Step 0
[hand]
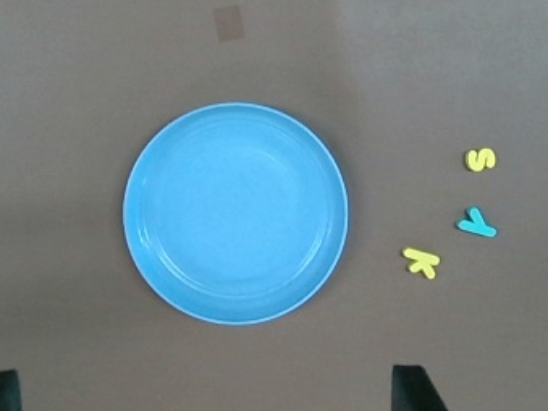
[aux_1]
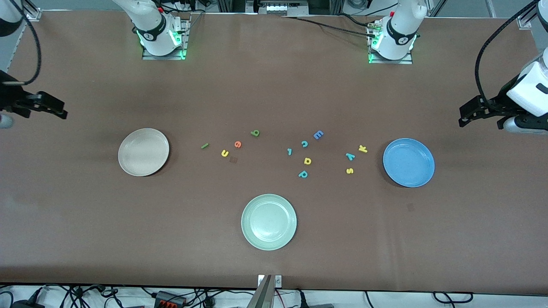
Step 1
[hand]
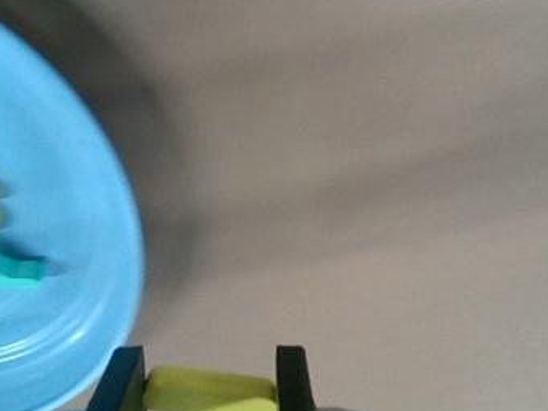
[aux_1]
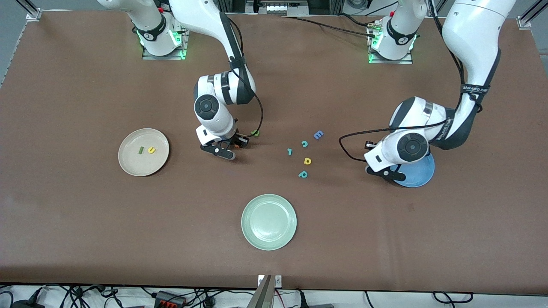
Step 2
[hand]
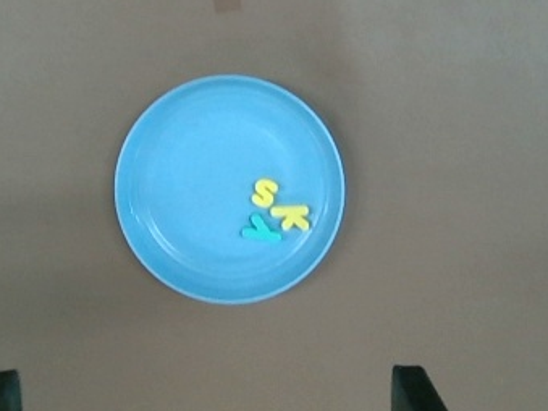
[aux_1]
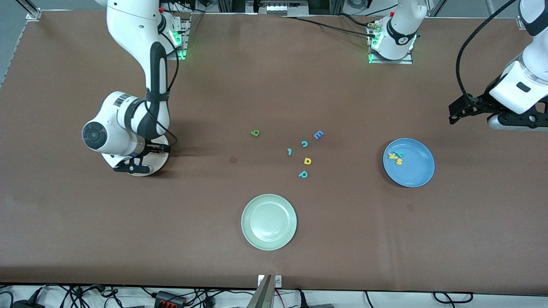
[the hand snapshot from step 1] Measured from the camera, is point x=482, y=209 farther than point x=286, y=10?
Yes.

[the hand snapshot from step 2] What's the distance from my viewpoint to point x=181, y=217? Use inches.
22

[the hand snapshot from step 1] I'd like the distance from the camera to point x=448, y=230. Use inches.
9

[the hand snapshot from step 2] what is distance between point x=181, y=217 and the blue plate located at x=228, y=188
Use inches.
2

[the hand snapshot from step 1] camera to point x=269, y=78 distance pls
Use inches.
8

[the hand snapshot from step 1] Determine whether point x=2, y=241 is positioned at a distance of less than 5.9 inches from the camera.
No.

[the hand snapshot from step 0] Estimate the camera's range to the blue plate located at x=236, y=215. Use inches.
22

